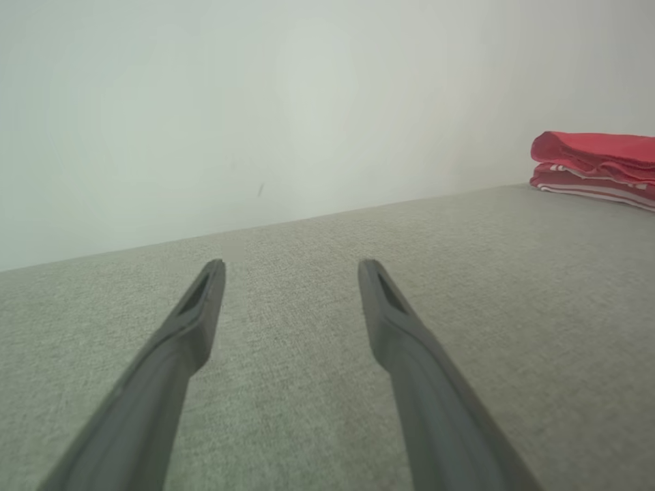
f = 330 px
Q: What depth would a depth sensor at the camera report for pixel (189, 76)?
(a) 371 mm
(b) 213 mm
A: (a)
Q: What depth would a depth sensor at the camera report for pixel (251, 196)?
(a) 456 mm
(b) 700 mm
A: (a)
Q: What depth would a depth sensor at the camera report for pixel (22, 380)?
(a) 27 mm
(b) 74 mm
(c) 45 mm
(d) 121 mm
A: (d)
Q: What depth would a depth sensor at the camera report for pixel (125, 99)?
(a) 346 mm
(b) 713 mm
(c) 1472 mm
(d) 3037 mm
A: (a)
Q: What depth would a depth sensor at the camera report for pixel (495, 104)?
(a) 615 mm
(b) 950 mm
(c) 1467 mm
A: (a)
